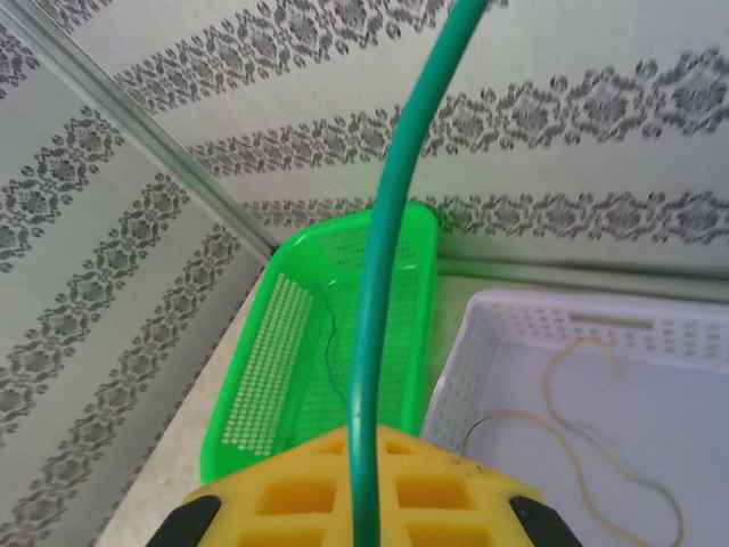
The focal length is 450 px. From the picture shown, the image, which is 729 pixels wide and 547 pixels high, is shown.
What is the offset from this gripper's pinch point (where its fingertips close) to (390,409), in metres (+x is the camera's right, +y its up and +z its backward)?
(0.029, -0.118, -0.432)

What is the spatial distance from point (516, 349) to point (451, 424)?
0.385 feet

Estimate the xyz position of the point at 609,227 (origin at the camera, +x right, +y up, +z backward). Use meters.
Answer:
(0.251, 0.052, -0.456)

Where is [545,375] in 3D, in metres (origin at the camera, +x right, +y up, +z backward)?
(0.184, -0.099, -0.456)

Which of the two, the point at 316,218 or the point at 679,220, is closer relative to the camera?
the point at 679,220

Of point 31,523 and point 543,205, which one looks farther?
point 31,523

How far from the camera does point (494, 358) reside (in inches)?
19.45

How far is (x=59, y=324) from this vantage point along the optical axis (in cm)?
64.6

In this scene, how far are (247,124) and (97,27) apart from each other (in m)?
0.212

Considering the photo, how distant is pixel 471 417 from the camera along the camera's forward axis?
0.459 meters

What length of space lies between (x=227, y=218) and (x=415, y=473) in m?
0.808

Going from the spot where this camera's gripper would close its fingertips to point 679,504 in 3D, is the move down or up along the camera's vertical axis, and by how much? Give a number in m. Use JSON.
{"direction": "down", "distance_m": 0.142}

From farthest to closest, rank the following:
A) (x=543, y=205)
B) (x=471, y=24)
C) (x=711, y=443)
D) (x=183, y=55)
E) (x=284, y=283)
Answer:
(x=284, y=283)
(x=183, y=55)
(x=543, y=205)
(x=711, y=443)
(x=471, y=24)

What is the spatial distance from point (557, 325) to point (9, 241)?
2.255 feet

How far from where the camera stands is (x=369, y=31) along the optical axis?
15.27 inches

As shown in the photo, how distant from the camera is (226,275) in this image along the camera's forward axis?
847 millimetres

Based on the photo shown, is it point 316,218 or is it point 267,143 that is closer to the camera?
point 267,143

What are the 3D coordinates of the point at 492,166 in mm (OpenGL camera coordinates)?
(132, 115, -461)

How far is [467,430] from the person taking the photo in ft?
1.498

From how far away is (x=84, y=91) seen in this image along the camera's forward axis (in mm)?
632

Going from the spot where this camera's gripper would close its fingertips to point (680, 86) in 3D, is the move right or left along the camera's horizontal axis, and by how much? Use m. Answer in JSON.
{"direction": "right", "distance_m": 0.222}

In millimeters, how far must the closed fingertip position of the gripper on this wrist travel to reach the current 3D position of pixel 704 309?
363

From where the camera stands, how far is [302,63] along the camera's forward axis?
455mm

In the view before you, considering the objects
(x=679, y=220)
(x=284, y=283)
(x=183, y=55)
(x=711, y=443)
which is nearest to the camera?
(x=711, y=443)

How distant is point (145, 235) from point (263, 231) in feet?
0.699

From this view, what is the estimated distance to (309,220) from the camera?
75.2 cm

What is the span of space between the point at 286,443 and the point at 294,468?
0.542 metres
